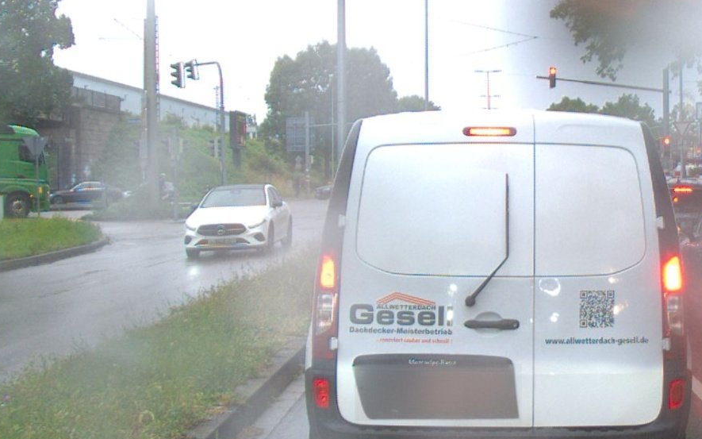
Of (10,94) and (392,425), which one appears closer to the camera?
(392,425)

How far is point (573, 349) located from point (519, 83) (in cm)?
110

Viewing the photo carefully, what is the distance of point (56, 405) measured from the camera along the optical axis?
26.1ft

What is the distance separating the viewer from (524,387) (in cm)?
540

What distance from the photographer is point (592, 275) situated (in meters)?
5.41

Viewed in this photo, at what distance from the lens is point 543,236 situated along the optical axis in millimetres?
5387

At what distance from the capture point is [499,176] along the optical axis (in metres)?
5.47

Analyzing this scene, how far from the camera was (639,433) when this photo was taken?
5.36 m

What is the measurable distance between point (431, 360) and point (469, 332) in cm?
20

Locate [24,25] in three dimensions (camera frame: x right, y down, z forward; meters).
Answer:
(-7.95, -4.58, 32.70)

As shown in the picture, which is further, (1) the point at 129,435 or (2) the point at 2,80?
(2) the point at 2,80

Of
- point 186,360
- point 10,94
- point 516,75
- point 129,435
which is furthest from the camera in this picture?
point 10,94

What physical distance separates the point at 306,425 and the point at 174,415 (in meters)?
1.94

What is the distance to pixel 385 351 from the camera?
18.1 feet

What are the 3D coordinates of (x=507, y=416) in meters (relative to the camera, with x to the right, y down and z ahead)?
(0.66, 0.80, 5.43)

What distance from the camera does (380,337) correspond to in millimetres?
5549

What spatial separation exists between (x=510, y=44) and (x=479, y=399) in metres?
1.44

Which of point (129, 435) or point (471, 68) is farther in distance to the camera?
point (129, 435)

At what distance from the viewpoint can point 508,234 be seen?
5441 mm

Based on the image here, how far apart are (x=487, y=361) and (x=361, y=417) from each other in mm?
588

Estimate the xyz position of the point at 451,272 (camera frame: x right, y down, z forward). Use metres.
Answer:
(0.43, 0.22, 5.46)

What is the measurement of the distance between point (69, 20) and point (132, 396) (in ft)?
86.3

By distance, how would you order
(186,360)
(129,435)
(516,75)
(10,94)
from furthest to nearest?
(10,94) → (186,360) → (129,435) → (516,75)
